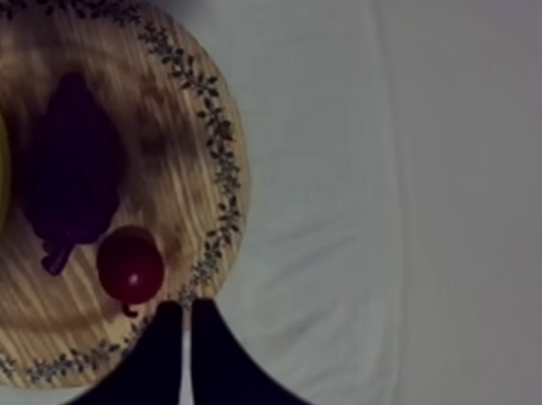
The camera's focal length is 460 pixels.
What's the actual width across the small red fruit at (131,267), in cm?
4.6 cm
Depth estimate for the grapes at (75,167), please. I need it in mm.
281 mm
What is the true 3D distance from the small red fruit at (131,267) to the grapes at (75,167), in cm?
7.8 cm
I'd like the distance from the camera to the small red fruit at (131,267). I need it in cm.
30.9 cm
